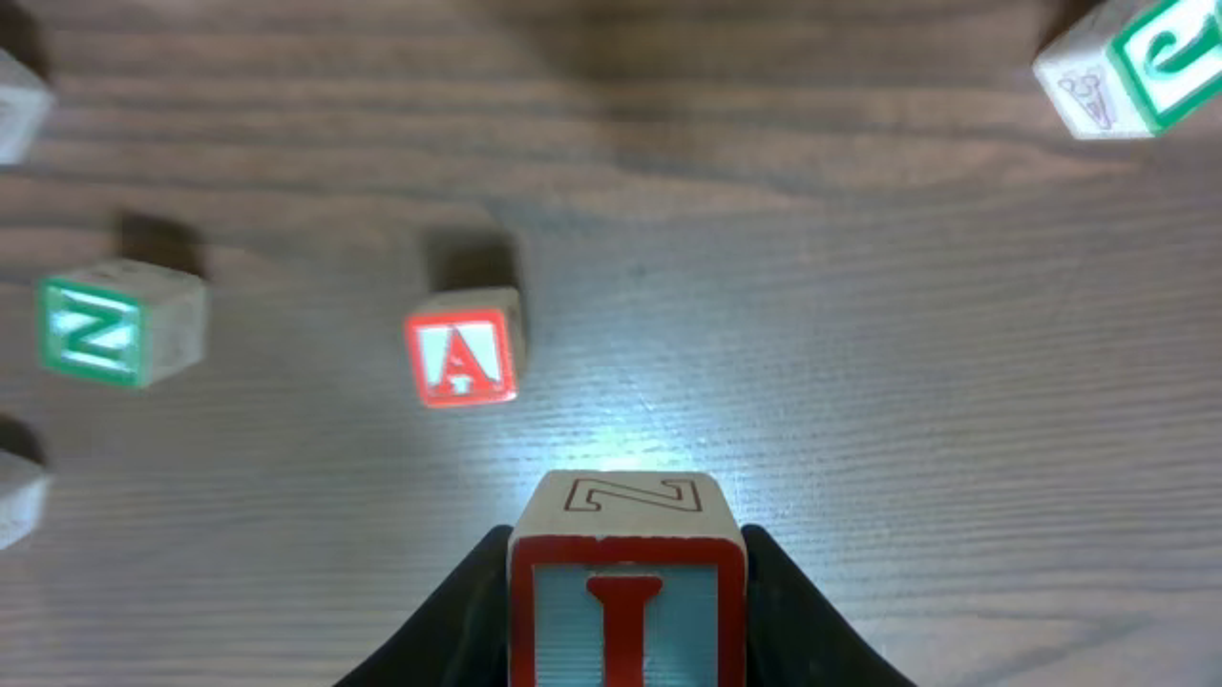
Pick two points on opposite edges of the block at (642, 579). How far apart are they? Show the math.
Real size ≈ 3.0 cm
Edges: (508, 579), (745, 579)
Apparent size = 745 − 508 = 237 px
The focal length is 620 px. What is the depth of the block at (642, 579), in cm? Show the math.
Distance from the camera = focal length × real size / apparent size = 620 × 3.0 / 237 = 7.8 cm
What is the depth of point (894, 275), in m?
0.208
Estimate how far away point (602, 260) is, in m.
0.207
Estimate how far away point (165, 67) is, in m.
0.189
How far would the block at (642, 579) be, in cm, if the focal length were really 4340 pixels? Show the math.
Distance from the camera = focal length × real size / apparent size = 4340 × 3.0 / 237 = 54.9 cm
